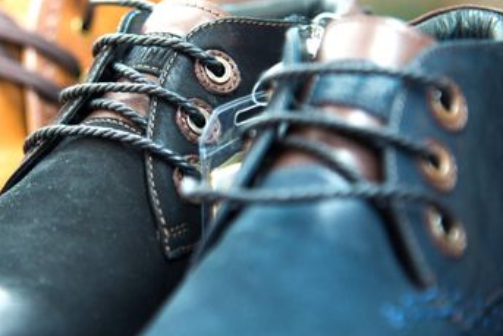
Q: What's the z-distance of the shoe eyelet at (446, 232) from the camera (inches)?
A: The shoe eyelet at (446, 232) sits about 17.4 in away.
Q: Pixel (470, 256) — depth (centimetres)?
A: About 44.1 cm.
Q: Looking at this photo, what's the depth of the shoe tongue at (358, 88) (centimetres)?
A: Estimated at 44.5 cm.
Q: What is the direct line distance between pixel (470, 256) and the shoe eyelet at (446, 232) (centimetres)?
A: Looks like 0.9 cm.
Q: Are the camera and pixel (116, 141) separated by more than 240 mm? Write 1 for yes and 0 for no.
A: 1
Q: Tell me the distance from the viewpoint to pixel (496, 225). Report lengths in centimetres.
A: That's 45.9 cm.
